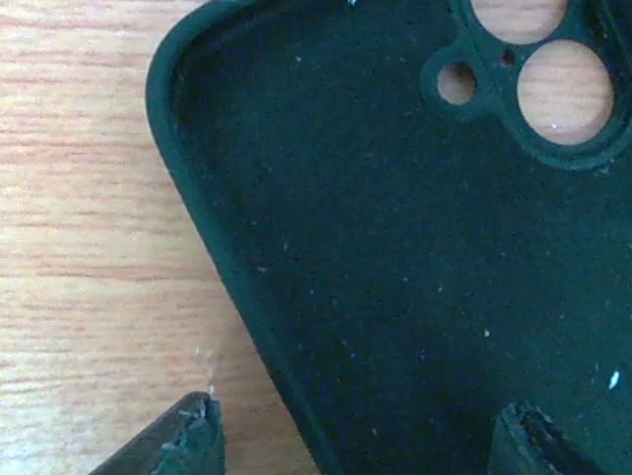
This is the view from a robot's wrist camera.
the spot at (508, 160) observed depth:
9.7 centimetres
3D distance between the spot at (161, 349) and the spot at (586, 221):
6.8 centimetres
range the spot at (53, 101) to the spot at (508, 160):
6.8 centimetres
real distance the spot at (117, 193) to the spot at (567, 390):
7.5 centimetres
